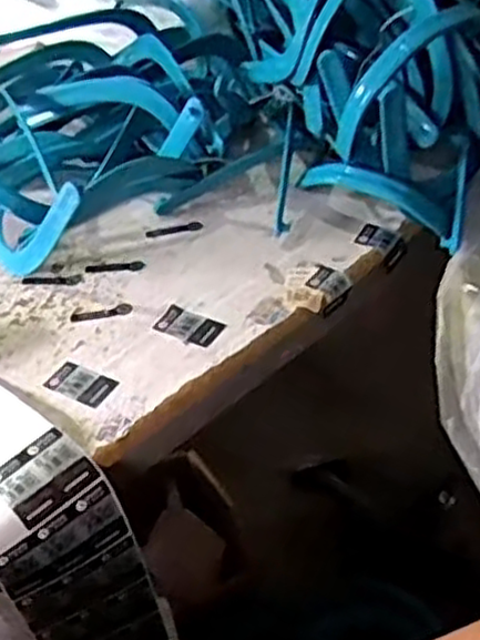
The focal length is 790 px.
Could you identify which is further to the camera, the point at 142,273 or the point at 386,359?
the point at 386,359

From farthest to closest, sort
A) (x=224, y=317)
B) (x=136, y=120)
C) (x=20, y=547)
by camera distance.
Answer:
(x=136, y=120), (x=224, y=317), (x=20, y=547)

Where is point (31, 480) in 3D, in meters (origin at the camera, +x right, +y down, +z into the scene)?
(-0.146, 0.112, 0.539)

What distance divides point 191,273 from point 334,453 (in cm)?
74.7

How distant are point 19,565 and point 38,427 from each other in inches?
4.08

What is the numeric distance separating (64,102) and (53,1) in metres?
0.374

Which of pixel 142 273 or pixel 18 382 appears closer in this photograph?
pixel 18 382

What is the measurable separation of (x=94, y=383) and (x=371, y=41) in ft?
1.378

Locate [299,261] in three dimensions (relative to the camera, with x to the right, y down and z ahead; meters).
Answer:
(0.053, -0.052, 0.741)

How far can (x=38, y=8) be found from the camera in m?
1.108

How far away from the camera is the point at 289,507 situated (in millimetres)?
1226

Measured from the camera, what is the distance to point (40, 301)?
0.716 m

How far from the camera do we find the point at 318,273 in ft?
2.378

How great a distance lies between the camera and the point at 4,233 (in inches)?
30.92

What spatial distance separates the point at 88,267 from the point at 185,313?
12.3 centimetres

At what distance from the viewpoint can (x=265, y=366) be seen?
0.680m

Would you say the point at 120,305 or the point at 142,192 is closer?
the point at 120,305

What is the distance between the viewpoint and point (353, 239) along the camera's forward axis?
2.522 feet

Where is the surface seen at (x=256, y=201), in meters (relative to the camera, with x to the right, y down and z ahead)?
(0.015, -0.116, 0.815)

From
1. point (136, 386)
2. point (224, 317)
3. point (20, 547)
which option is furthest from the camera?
point (224, 317)

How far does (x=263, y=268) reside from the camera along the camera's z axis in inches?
28.93

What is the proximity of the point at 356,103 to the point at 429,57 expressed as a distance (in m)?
0.074

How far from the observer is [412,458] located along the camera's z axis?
4.650ft
